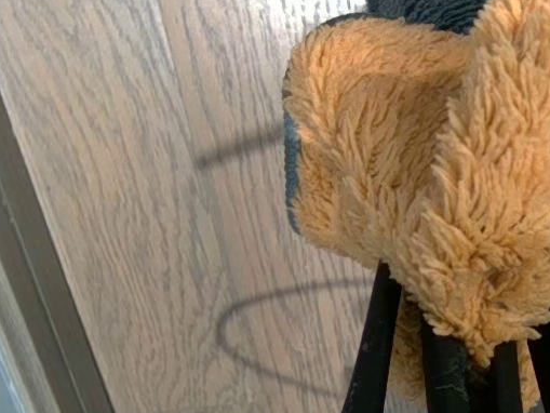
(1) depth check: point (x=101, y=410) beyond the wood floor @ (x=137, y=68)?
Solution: Yes
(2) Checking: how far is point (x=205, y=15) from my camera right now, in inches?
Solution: 19.1 inches
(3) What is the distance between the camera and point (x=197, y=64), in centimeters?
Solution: 49.7 centimeters
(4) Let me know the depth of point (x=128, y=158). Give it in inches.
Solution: 21.0 inches
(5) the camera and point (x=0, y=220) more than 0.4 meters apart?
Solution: Yes
